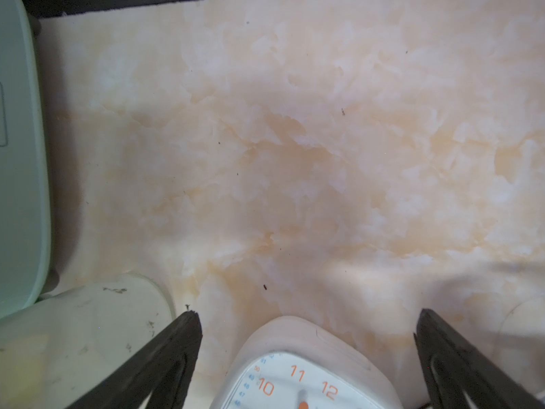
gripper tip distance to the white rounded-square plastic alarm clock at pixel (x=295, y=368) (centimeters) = 1.8
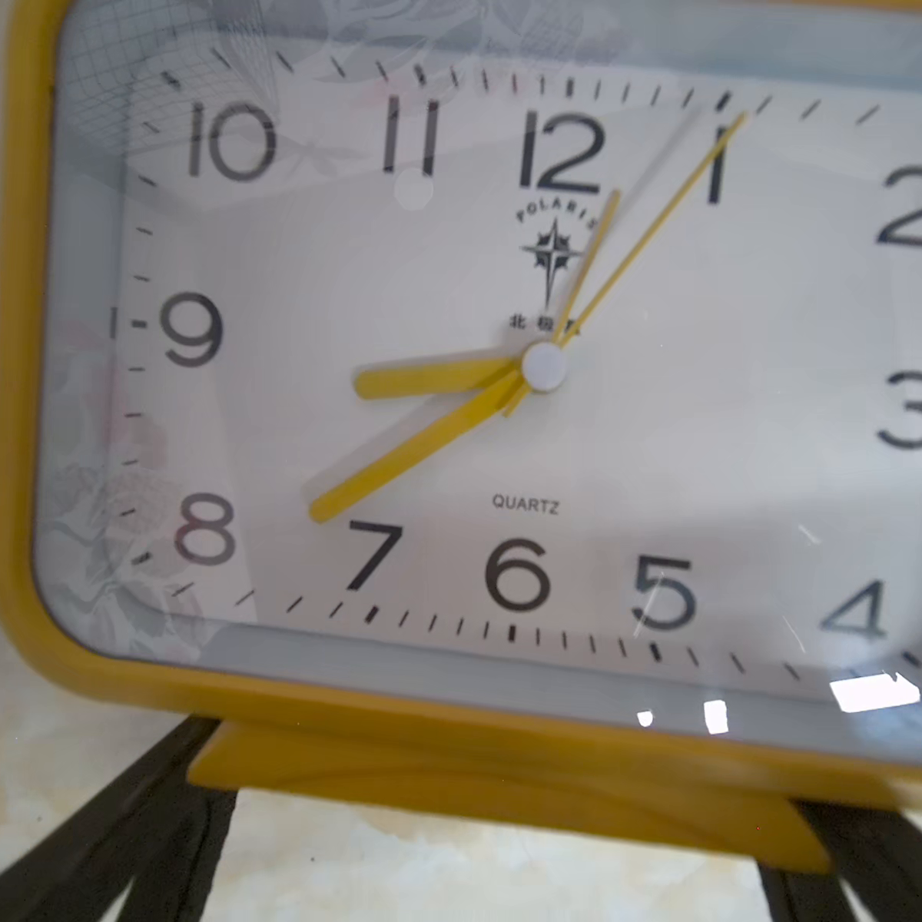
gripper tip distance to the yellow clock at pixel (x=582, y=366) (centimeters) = 6.5
